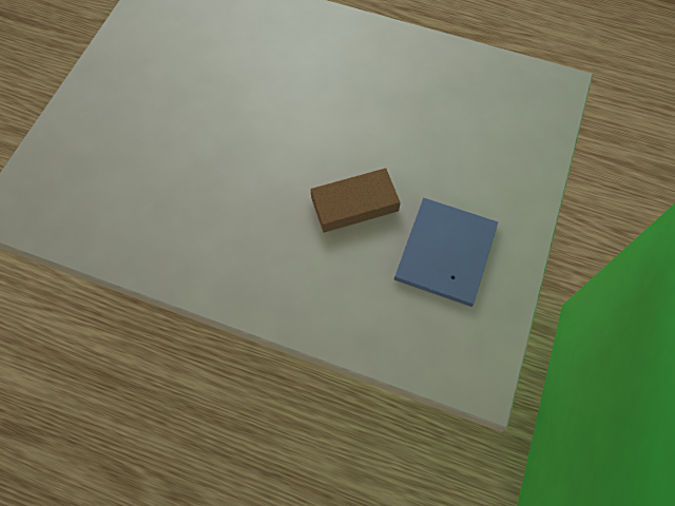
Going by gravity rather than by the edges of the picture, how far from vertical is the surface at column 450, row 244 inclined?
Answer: 90°
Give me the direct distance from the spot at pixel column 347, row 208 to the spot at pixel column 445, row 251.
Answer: 5 inches
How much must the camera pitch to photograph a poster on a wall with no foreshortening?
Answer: 66°
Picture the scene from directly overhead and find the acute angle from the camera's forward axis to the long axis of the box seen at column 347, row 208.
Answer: 72°
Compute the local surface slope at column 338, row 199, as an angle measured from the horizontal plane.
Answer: 0°
